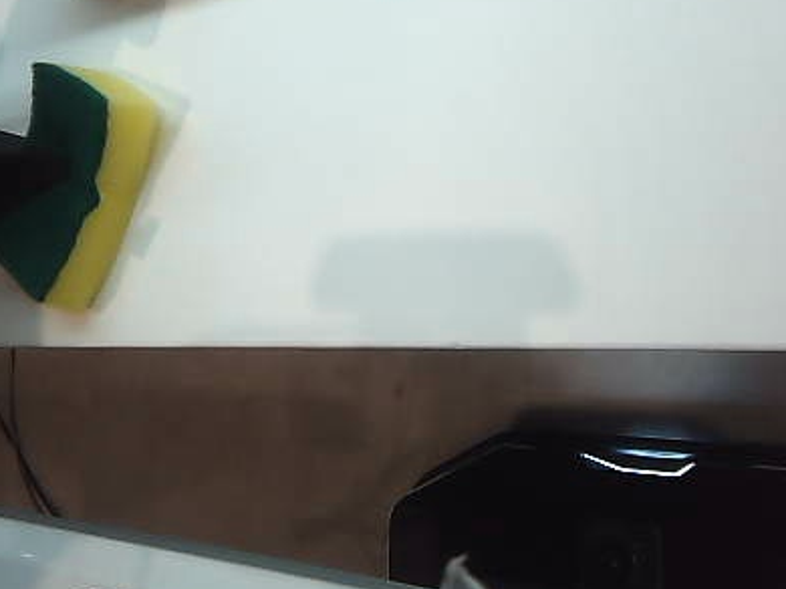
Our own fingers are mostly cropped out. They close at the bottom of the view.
fingertip-to-sponge lateral offset: Left: 8.8 centimeters
the sponge forward offset from the gripper tips along the tool axis: 29.5 centimeters
